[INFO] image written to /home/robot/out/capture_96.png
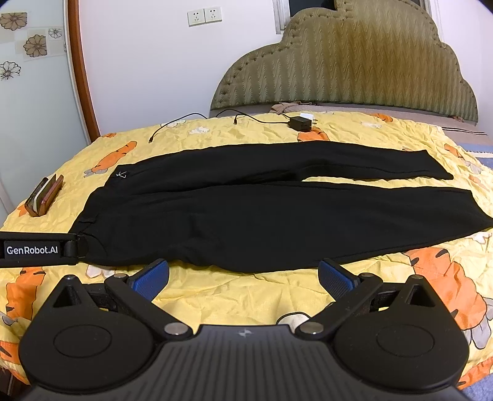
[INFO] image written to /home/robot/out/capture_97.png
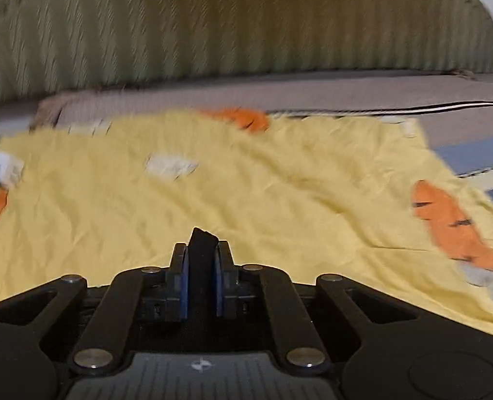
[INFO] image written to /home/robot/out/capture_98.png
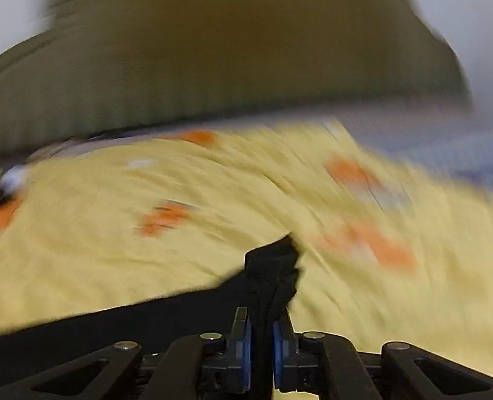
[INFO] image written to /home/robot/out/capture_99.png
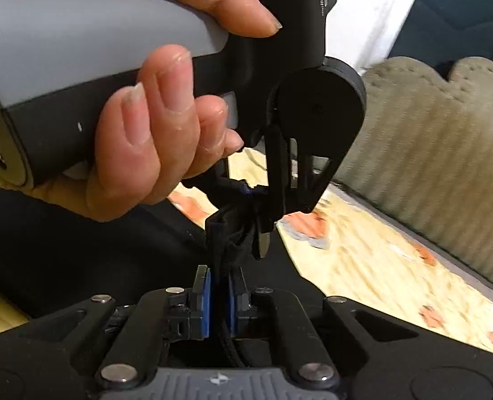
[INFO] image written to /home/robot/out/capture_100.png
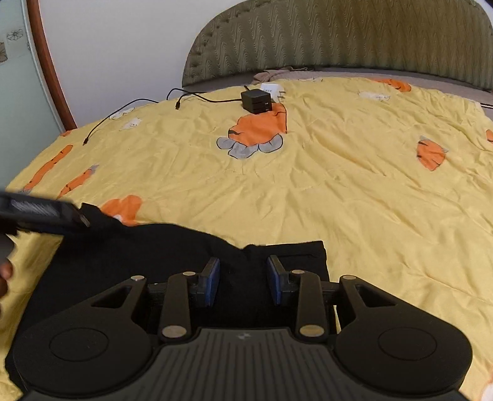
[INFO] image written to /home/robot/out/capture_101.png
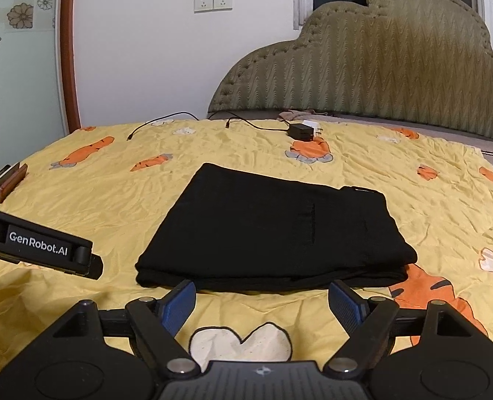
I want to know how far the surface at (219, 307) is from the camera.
22.3cm.
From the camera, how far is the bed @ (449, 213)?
35.4cm.
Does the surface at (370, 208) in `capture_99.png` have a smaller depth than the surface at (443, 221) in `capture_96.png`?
No.
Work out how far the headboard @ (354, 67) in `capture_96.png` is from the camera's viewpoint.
100.9cm.
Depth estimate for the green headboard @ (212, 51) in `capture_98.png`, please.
116.6cm.
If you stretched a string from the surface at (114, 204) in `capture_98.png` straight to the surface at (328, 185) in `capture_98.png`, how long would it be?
28.6cm.
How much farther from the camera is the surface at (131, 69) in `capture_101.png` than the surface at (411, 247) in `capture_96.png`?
92.0cm.
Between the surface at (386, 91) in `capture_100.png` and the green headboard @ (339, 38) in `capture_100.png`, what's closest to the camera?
The surface at (386, 91) in `capture_100.png`.
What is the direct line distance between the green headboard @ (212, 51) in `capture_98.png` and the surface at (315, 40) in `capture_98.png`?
38.7cm.
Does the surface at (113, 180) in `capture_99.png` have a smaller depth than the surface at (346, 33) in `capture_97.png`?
Yes.
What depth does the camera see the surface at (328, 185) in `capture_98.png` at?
52.3cm.
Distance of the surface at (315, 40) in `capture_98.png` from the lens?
129.5cm.
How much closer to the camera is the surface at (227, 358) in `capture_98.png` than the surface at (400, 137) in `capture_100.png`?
19.3cm.
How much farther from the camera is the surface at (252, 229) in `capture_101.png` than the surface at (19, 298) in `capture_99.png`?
14.2cm.
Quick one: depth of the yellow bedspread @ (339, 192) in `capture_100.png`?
22.3cm.
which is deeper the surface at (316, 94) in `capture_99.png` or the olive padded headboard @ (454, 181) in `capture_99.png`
The olive padded headboard @ (454, 181) in `capture_99.png`.
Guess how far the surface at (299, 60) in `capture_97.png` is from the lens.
101.3cm.
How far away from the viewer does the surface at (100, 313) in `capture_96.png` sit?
5.5cm.
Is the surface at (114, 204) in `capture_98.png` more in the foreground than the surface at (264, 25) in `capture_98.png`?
Yes.
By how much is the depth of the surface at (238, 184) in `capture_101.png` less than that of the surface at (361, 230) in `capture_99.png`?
28.8cm.
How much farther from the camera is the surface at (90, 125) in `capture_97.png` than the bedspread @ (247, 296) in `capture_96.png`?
33.4cm.
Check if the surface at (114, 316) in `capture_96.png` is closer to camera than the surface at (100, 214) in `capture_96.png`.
Yes.
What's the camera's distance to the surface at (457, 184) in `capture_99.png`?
114.3cm.
